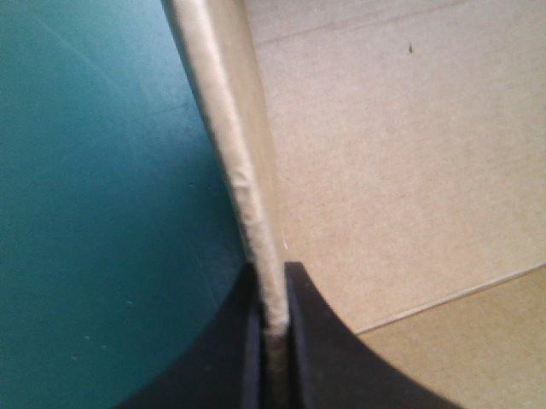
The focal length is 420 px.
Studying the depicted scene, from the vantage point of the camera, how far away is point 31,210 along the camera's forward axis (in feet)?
0.765

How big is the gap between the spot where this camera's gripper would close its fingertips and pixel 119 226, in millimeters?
148

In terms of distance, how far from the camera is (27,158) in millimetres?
231

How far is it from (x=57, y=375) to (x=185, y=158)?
143mm

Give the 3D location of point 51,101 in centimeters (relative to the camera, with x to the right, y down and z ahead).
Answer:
(-11.8, -4.4, 23.0)

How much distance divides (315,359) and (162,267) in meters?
0.188

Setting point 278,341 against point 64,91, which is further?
point 64,91

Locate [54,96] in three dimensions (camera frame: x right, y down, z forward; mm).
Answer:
(-116, -47, 230)

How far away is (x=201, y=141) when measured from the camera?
9.56 inches

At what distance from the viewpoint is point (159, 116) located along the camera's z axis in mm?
238

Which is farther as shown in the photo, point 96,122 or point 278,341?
point 96,122

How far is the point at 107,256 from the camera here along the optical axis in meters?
0.241

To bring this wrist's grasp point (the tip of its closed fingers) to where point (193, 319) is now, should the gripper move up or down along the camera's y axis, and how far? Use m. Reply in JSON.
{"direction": "down", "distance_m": 0.050}

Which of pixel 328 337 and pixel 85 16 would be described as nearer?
pixel 328 337

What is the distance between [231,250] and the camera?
251mm

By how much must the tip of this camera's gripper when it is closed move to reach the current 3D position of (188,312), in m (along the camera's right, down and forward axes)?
(-0.050, 0.045, 0.130)

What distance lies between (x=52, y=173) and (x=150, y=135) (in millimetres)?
56

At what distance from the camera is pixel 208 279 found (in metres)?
0.250

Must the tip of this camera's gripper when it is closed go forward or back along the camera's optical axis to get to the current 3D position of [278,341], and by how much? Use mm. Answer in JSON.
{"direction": "back", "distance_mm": 24}

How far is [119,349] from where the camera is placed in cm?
24.6

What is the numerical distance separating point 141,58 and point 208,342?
0.636ft

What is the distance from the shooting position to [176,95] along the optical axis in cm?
23.9

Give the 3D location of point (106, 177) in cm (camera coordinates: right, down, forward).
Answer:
(-9.1, -0.3, 23.7)

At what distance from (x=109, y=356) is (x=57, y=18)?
191mm

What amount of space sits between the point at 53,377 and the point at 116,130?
0.145 m
